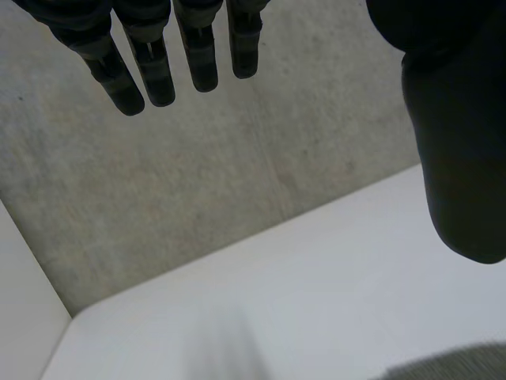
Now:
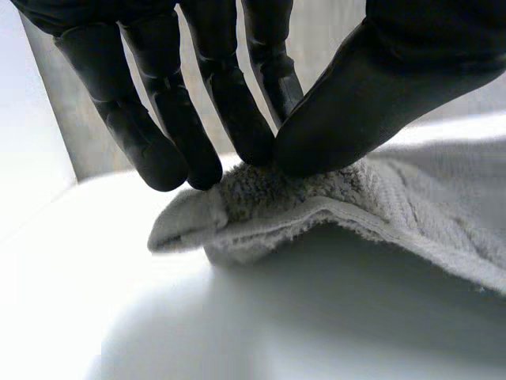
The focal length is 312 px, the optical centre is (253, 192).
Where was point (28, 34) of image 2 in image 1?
[11, 212]
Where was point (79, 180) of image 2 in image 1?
[73, 316]
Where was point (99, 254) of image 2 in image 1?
out of view
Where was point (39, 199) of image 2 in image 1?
[43, 352]
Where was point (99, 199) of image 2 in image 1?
[94, 337]
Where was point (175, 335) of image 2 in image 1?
out of view
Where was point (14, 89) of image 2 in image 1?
[9, 267]
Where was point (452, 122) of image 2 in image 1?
[367, 189]
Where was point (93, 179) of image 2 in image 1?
[84, 311]
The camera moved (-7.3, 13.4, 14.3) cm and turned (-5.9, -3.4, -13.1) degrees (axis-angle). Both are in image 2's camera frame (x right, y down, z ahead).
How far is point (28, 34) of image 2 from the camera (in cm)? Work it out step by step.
Match in image 1: (11, 212)
Lens distortion: small
Corrected for the turn = (11, 212) rotated by (5.9, 3.4, 13.1) degrees = (43, 129)
Disparity in y = 129 - 34 = 95 px
Pixels from centre = 129 - 192 = -63 px
Depth = (focal length · move down - pixels from centre · move ahead) / disparity = (312 · 13.4 - (-63) · 14.3) / 95 = (4180.8 - (-900.9)) / 95 = 5081.7 / 95 = 53.5 cm
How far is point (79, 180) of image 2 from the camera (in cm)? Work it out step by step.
Match in image 1: (73, 316)
Lens distortion: small
Corrected for the turn = (73, 316) rotated by (5.9, 3.4, 13.1) degrees = (83, 238)
Disparity in y = 238 - 180 = 58 px
Pixels from centre = 238 - 192 = 46 px
Depth = (focal length · move down - pixels from centre · move ahead) / disparity = (312 · 13.4 - 46 · 14.3) / 58 = (4180.8 - 657.8) / 58 = 3523 / 58 = 60.7 cm
